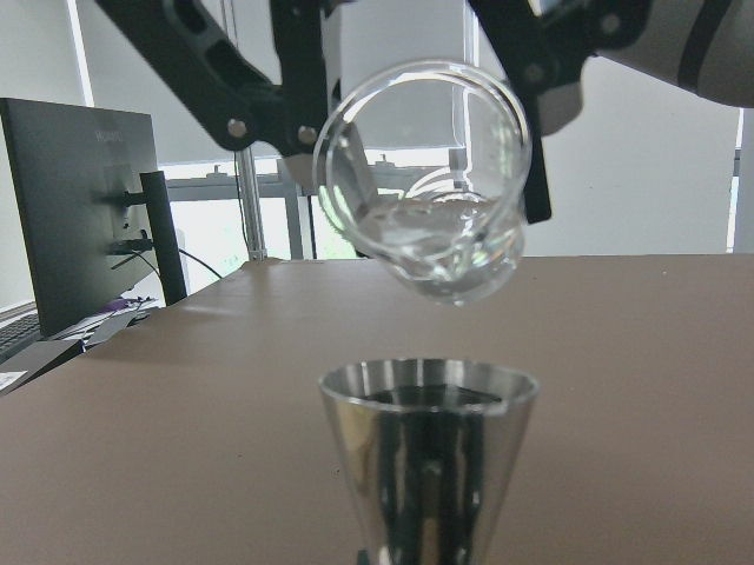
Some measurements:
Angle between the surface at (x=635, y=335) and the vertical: 90 degrees
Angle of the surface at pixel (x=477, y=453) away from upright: 5 degrees
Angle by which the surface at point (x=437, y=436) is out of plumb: 7 degrees
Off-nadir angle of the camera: 75 degrees
